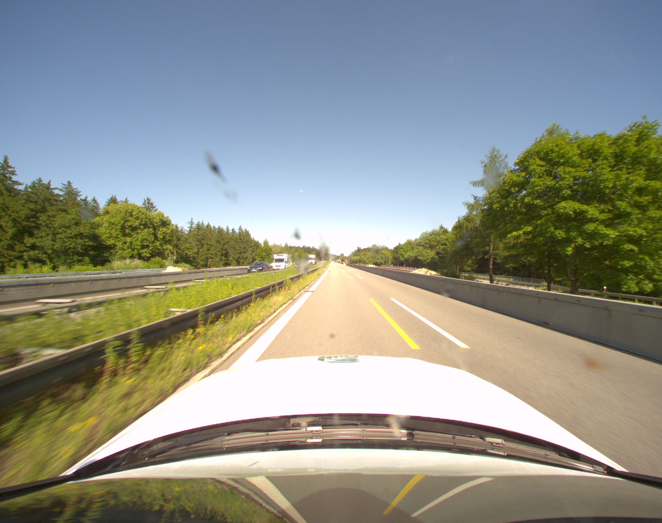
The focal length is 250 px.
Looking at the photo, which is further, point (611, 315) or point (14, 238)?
point (14, 238)

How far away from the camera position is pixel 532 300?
6068 mm

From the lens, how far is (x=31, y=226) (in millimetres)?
50996

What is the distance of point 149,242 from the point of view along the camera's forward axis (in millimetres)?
58133

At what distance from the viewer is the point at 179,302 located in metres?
4.58

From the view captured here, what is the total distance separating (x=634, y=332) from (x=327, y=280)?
708 inches

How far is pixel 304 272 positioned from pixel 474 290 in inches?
478

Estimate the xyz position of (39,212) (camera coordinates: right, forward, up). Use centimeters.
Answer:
(-6085, 5351, 1001)

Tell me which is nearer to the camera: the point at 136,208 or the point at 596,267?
the point at 596,267

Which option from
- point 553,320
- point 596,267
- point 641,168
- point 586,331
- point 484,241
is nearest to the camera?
point 586,331

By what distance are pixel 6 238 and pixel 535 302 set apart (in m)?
75.2

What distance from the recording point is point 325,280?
833 inches

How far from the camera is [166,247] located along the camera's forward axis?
6352cm

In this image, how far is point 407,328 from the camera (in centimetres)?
565

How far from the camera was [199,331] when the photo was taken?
13.9 ft

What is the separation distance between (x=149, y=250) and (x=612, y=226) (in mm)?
72105

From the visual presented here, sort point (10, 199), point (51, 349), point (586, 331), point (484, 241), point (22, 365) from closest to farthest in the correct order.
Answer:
point (22, 365) → point (51, 349) → point (586, 331) → point (484, 241) → point (10, 199)

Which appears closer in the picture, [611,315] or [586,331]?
[611,315]

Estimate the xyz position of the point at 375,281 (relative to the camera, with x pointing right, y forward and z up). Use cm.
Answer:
(332, 1878, -150)

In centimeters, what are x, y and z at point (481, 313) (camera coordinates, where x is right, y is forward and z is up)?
(426, 705, -145)

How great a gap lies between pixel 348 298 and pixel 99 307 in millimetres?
7976

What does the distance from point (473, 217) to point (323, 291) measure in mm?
14563

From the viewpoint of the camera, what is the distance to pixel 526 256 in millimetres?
16373
